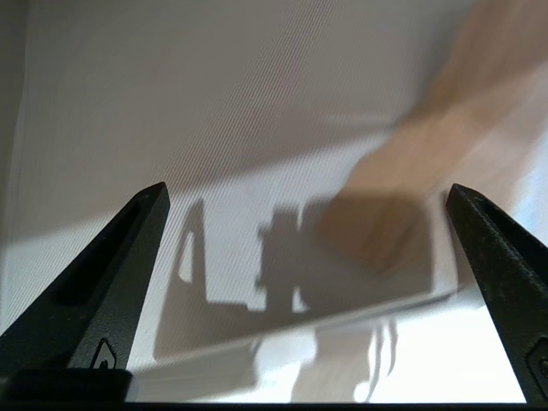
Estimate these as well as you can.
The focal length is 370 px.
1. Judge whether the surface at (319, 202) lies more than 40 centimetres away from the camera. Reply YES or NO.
NO
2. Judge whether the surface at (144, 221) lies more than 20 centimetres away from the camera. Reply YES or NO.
NO
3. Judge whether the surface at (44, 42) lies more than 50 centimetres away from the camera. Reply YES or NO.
NO
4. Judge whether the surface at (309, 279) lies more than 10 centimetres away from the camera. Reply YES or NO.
YES
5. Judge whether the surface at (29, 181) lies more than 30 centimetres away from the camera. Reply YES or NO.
NO
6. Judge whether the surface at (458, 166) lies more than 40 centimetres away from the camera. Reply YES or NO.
NO
